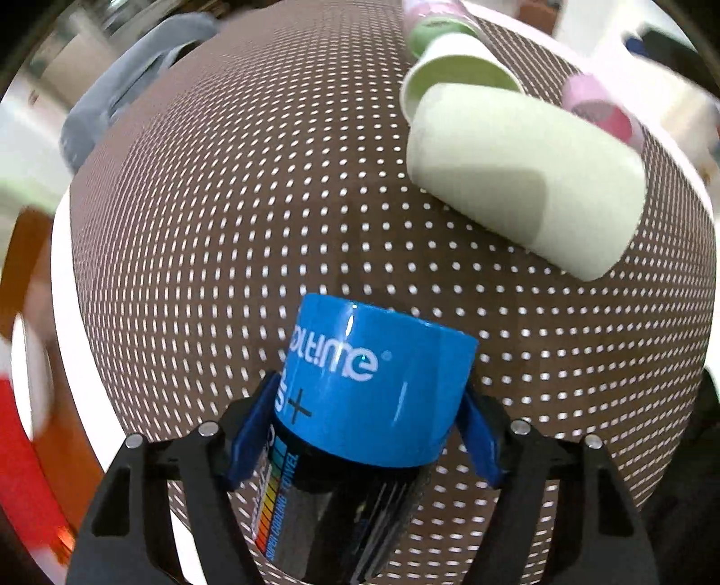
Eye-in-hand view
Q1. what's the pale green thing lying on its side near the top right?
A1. a cup

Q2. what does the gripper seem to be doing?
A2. picking up or placing a cup

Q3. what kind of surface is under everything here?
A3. a brown surface with white dots

Q4. How much depth separates the blue-and-black cup located at (374, 383) from the spot at (161, 431)?
A4. approx. 5.8 cm

Q5. Looking at this photo, what's the depth of the spot at (213, 415)?
A5. approx. 12.9 cm

Q6. What's the z-distance of the spot at (201, 234) from the camera?
A6. approx. 15.2 cm

Q7. From where this photo was taken, how far away is the spot at (459, 224)?
A7. approx. 13.3 cm

